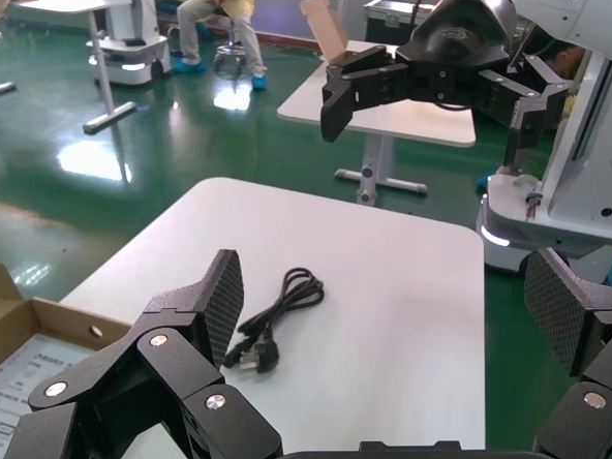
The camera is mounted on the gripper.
> I'd like the distance from the camera to point 342,325. (in meters)
About 0.63 m
> How far does point 72,201 lie from the point of view of this shot? (in meters)
About 2.22 m
> Distance to point 122,127 exceeds distance to point 512,227 by how much? (in meters)
About 1.15 m
> Point 122,127 is how far from point 244,145? (in meters)
About 0.79 m
